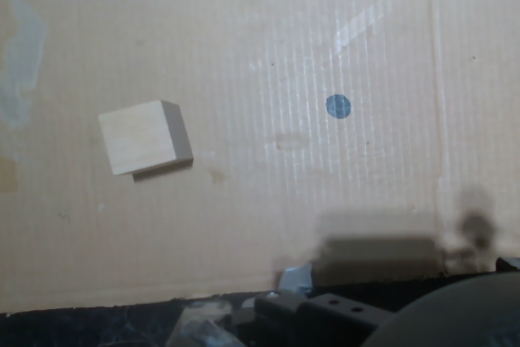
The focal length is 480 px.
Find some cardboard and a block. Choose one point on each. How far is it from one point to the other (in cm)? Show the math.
Cardboard: at (454, 178), depth ≈ 41.7 cm
Block: at (147, 140), depth ≈ 36.8 cm
Offset across the image ≈ 25.2 cm
Depth offset = 41.7 - 36.8 = 4.9 cm
Total distance = √(offset across the image² + depth offset²) = √(25.2² + 4.9²) = 25.7 cm
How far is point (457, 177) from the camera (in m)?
0.417
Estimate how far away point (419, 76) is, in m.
0.416
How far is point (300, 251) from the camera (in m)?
0.421
